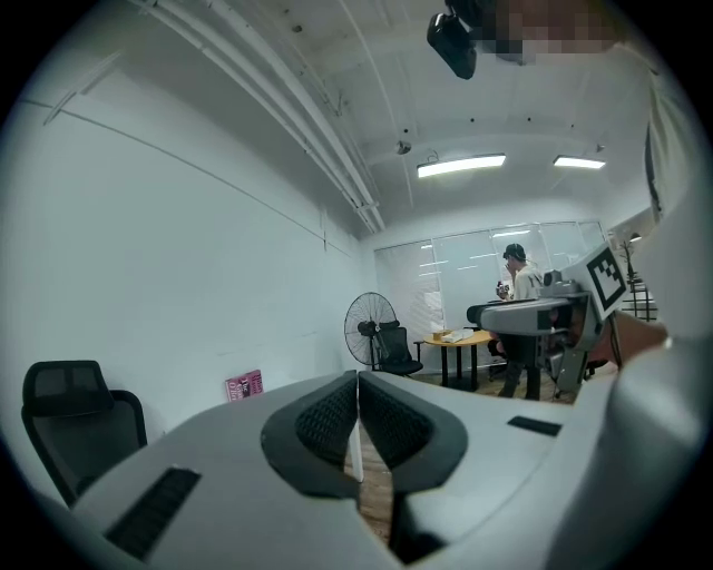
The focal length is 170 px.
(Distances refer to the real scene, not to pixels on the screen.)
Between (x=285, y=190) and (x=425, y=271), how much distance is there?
2.461 metres

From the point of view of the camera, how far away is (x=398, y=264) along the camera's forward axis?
3.035 m

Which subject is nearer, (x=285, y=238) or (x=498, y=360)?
(x=285, y=238)

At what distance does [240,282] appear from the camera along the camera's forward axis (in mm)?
942

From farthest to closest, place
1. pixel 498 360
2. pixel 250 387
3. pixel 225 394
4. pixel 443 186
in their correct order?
pixel 443 186 → pixel 498 360 → pixel 250 387 → pixel 225 394

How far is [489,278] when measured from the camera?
7.923 feet

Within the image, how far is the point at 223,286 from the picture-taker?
83.2cm

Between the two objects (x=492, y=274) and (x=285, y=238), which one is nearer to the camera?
(x=285, y=238)

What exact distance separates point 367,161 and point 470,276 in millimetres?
2550

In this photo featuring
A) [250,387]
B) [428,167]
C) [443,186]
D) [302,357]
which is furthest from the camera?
[443,186]

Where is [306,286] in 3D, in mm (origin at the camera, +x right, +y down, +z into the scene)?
(-481, 9, 1592)

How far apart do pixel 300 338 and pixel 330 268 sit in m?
0.980

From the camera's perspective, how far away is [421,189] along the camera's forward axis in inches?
114.27

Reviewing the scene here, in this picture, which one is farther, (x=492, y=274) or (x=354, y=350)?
(x=492, y=274)

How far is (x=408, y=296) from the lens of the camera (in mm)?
2916

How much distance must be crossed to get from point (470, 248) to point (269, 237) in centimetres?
300.8

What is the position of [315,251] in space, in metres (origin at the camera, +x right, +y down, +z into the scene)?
(-0.456, -0.390, 1.834)

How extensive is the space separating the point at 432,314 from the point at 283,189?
9.197ft

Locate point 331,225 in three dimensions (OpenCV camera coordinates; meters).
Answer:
(-0.357, -0.861, 2.302)

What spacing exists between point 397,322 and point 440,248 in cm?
151.2

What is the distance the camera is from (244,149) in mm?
999

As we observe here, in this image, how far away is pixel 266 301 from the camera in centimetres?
112.2

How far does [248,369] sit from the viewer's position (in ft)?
2.869
